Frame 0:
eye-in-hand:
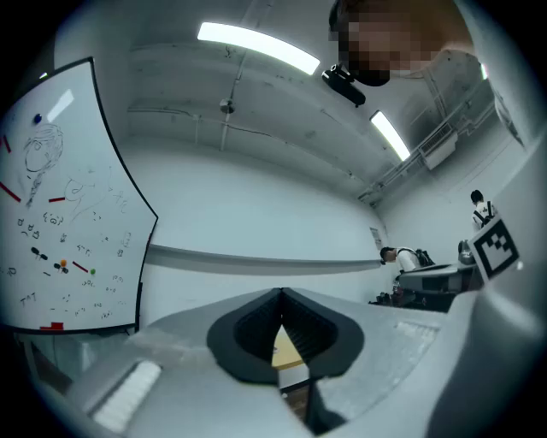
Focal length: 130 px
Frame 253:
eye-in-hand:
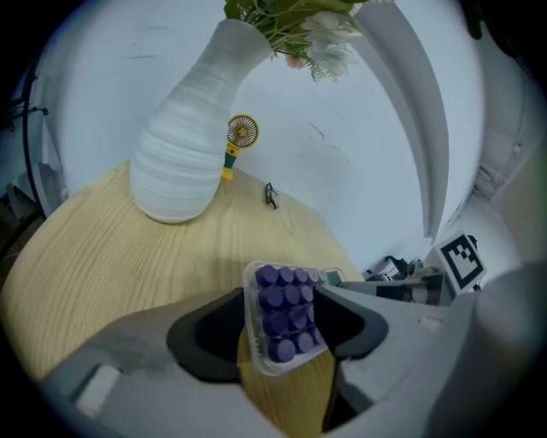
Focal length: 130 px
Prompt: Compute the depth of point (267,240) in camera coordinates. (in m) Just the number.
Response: 0.21

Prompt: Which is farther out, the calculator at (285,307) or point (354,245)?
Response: point (354,245)

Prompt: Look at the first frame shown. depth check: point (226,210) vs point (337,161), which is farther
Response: point (337,161)

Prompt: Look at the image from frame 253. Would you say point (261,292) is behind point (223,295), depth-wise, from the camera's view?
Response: Yes.

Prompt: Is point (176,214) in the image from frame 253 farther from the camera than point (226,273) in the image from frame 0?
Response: No.

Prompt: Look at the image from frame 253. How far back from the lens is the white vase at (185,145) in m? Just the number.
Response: 0.08

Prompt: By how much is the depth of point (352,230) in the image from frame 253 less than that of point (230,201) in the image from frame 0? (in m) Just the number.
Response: 0.65

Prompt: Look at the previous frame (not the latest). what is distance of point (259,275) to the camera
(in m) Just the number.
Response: 1.27

